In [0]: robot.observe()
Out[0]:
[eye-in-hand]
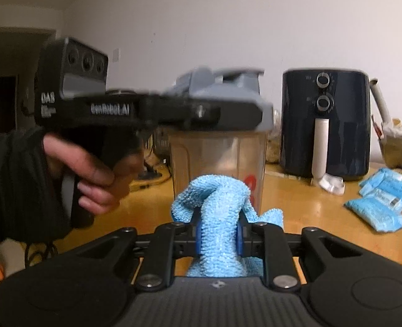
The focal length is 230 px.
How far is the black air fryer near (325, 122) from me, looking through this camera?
46.3 cm
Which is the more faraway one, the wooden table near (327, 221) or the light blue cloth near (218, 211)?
the wooden table
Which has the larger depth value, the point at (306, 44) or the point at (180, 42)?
the point at (180, 42)
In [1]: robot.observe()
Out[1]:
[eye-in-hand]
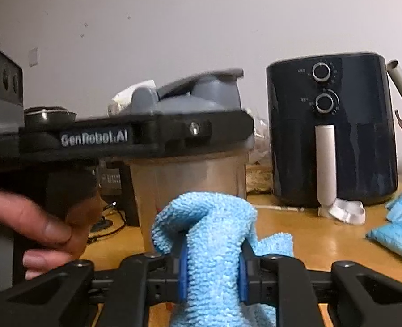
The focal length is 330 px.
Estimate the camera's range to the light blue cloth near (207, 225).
11.4 cm
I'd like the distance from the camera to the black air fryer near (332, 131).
52.7 cm
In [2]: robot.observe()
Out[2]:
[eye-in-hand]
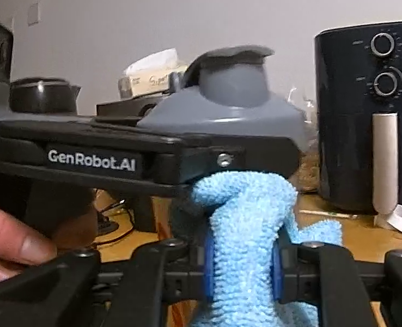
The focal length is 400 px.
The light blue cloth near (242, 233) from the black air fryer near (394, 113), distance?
45.9 cm
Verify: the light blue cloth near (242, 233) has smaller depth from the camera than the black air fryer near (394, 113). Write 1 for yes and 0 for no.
1
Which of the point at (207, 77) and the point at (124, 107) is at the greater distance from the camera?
the point at (124, 107)
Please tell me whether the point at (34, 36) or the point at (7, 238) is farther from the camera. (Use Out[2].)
the point at (34, 36)
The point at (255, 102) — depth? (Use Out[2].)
19.4 cm
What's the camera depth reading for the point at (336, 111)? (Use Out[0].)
48.7 cm
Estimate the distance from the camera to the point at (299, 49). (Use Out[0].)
89.0 cm
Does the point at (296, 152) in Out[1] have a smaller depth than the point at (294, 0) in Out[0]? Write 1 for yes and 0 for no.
1
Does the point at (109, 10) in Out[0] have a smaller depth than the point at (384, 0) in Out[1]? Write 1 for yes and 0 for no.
0
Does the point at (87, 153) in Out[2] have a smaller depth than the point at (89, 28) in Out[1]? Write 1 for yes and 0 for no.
1
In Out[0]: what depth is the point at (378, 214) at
28.4 cm
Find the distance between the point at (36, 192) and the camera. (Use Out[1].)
20.3 cm
